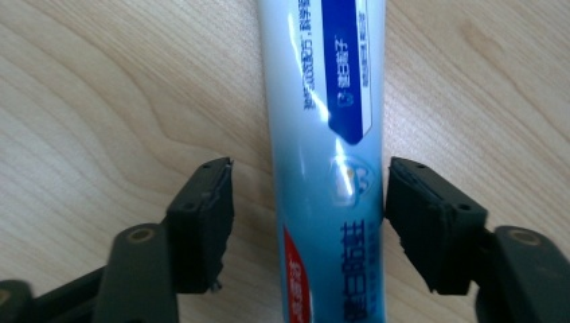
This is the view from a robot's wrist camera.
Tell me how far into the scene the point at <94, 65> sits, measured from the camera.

It's 0.116 meters away.

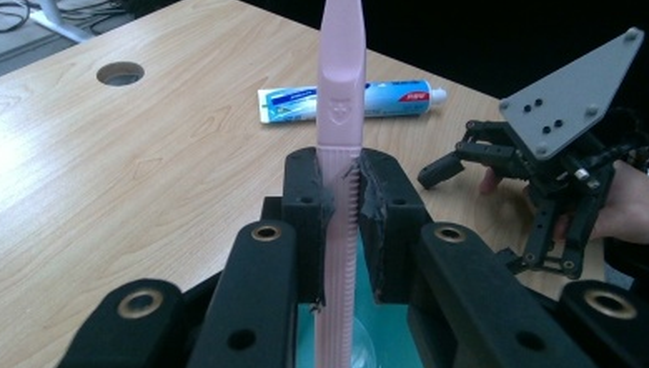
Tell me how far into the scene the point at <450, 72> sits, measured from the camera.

It's 0.634 meters away.

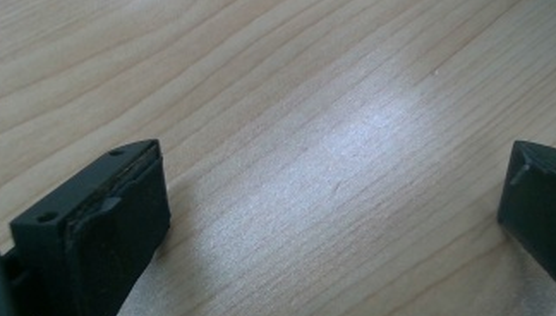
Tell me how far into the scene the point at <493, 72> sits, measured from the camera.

It's 0.114 meters away.

